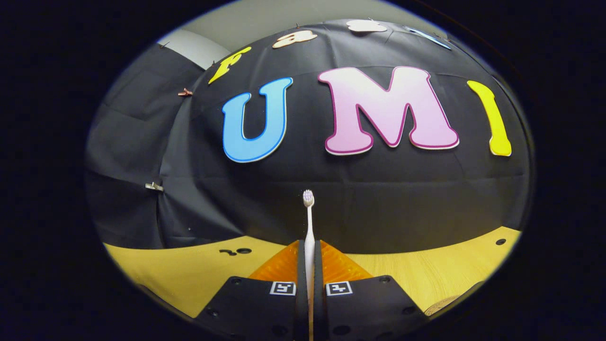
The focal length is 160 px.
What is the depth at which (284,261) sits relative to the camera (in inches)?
3.62

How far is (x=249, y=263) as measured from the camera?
12.67 inches

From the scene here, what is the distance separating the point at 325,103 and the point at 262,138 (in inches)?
8.95

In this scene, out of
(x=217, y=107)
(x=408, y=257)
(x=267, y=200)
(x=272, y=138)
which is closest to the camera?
(x=408, y=257)

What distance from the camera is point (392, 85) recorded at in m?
0.295

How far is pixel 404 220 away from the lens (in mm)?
311

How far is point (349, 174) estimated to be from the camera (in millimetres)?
369

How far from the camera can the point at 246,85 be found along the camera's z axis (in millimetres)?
492

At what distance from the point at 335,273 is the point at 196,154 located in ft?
2.652

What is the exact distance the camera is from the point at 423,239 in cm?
27.9

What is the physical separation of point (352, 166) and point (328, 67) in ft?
1.217

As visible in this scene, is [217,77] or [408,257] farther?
[217,77]

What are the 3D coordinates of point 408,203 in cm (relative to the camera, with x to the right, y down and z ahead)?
(25.7, 8.2, 30.6)

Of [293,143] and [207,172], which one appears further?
[207,172]

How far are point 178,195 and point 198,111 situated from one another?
53.3cm

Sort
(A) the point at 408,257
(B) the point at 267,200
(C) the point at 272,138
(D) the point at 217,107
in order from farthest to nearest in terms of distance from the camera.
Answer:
(D) the point at 217,107
(B) the point at 267,200
(C) the point at 272,138
(A) the point at 408,257

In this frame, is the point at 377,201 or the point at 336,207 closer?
the point at 377,201

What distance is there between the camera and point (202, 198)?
1.939 feet

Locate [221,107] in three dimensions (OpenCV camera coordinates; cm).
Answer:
(-36.5, -33.6, 54.0)

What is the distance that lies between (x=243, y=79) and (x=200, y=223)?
30.55 inches

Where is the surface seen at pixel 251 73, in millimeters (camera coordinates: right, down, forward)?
(-232, -503, 492)

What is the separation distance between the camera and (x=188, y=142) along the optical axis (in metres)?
0.661
